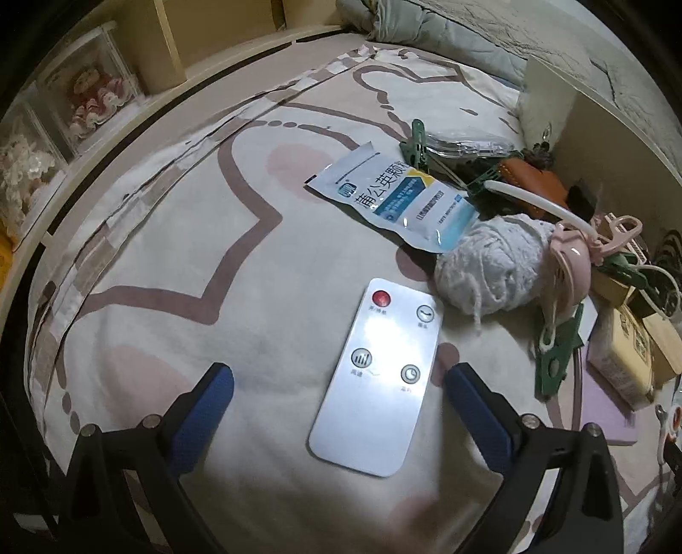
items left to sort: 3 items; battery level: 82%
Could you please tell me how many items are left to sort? 3 items
The blue-and-white granule sachet at pixel x=399, y=200 is it farther from camera than the white remote control at pixel x=377, y=377? True or false? True.
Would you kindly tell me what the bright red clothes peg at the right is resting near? The peg there is green, not red.
How much deeper does point x=460, y=315 sit in the image than point x=244, y=507? About 0.042 m.
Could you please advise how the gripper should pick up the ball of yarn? Close the jaws gently around the middle of the ball and lift slowly, so that loose strands don't snag on the things beside it.
What is the distance between point x=340, y=485 and the patterned bedspread at pixel x=171, y=264, measured point to point? About 0.132 m.
Compare the depth of point x=195, y=312 and point x=201, y=484; which is closer to the camera? Point x=201, y=484.
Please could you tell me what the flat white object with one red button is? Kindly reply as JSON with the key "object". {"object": "remote control"}
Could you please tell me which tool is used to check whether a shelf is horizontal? A spirit level
